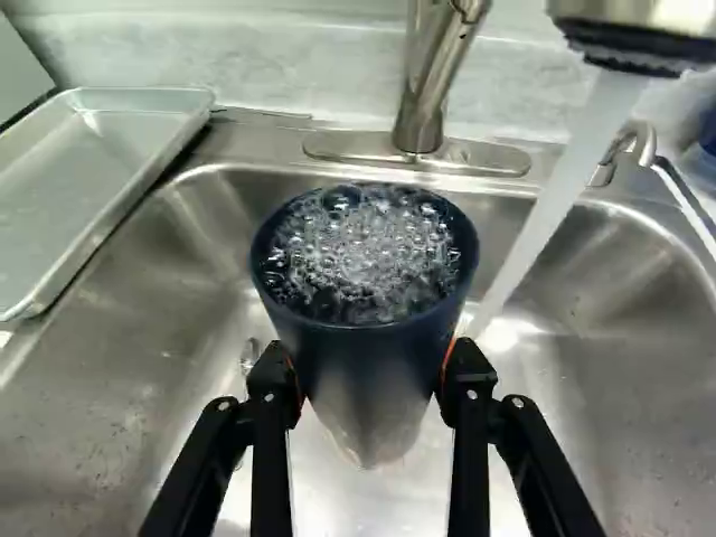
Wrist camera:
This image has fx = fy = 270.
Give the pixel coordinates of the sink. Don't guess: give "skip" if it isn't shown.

(627, 435)

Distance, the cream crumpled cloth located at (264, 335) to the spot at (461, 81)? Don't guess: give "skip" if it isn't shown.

skip

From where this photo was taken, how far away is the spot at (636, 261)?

Roughly 277 mm.

